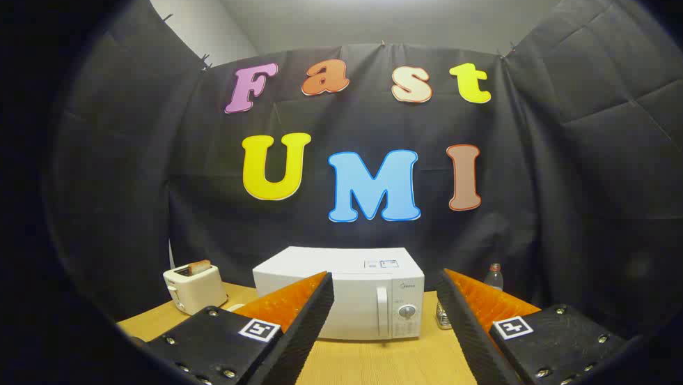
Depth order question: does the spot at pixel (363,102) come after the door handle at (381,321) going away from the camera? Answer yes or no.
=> Yes
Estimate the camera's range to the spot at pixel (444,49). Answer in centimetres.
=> 85.7 centimetres
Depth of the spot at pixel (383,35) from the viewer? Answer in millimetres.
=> 1694 millimetres
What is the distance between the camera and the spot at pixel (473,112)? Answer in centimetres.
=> 79.1 centimetres
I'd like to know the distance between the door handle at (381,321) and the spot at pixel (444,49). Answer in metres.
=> 1.322 metres
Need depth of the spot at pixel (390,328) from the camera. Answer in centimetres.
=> 43.9 centimetres
